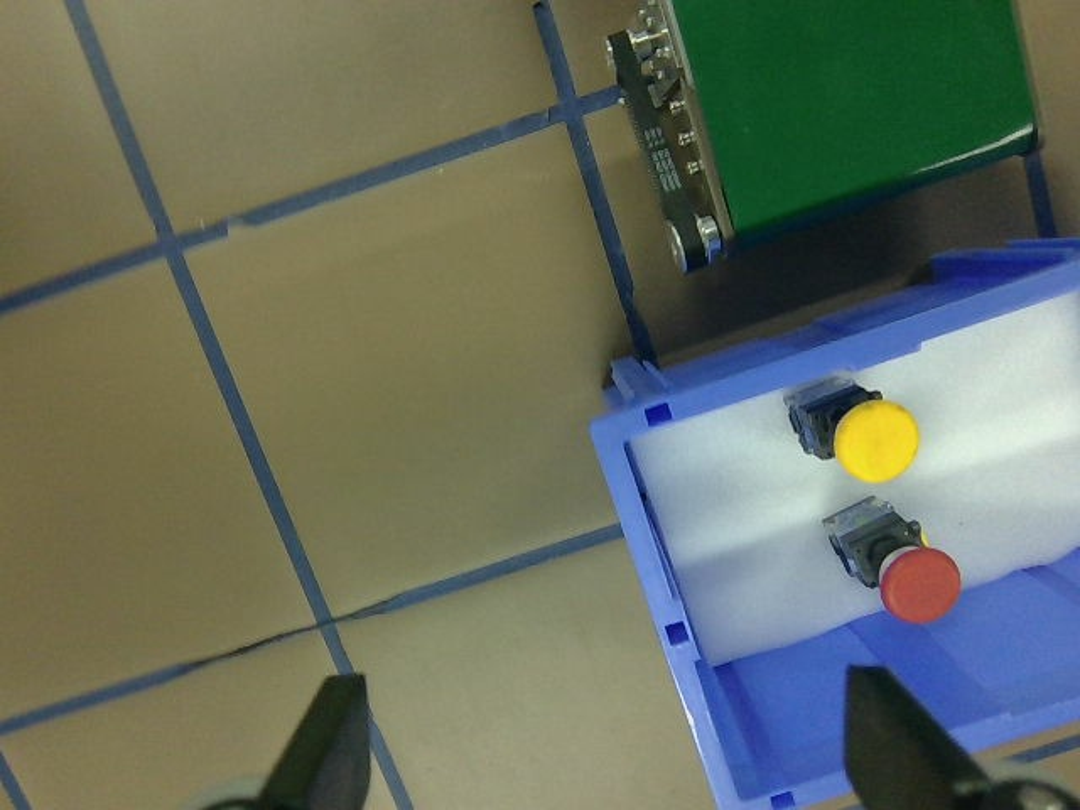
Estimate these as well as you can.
The vertical direction in the picture that takes the red button at (x=920, y=583) to the yellow button at (x=874, y=439) is up.
Horizontal centring requires the yellow button at (x=874, y=439) to move toward the left.
